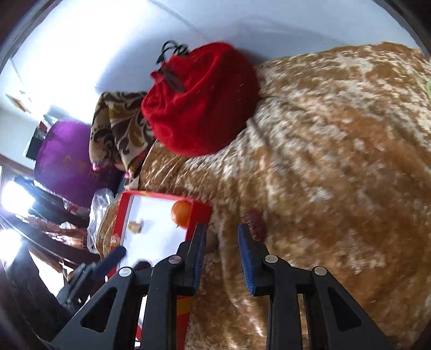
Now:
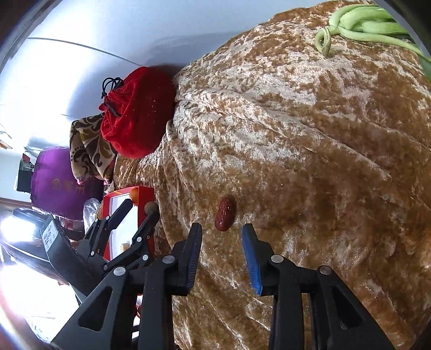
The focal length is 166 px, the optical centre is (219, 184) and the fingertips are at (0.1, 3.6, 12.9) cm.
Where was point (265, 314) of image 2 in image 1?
out of view
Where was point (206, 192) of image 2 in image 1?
[318, 233]
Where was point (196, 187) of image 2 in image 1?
[302, 224]
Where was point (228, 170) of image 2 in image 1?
[359, 211]
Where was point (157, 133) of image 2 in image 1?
[232, 130]
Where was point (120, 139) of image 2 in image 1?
[177, 123]
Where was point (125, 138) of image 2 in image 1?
[187, 123]
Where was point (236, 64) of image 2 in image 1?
[355, 79]
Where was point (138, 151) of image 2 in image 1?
[194, 147]
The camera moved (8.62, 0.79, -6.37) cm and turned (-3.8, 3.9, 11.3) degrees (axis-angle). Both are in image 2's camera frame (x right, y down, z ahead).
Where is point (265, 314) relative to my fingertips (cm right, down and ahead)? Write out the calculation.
In image 1: out of view, so can't triangulate
Depth ≈ 11.4 cm
Right of the camera ≈ 4.2 cm
Down from the camera ≈ 11.9 cm
From the fingertips = (right, down, depth) - fingertips = (4.2, 11.9, 11.4) - (0.1, 3.6, 12.9) = (4.1, 8.3, -1.5) cm
Would closing now pinch that exact spot? no
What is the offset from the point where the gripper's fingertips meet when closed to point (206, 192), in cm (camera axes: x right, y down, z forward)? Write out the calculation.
In image 1: (318, 233)
Lens distortion: too large to triangulate
Depth ≈ 17.5 cm
Right of the camera = (x - centre x) × depth / focal length = (206 - 219) × 17.5 / 166 = -1.4 cm
Down from the camera = (y - centre y) × depth / focal length = (192 - 184) × 17.5 / 166 = 0.8 cm
From the fingertips = (right, down, depth) - fingertips = (-1.4, 0.8, 17.5) - (0.1, 3.6, 12.9) = (-1.5, -2.8, 4.6) cm
Would closing now pinch that exact spot? no
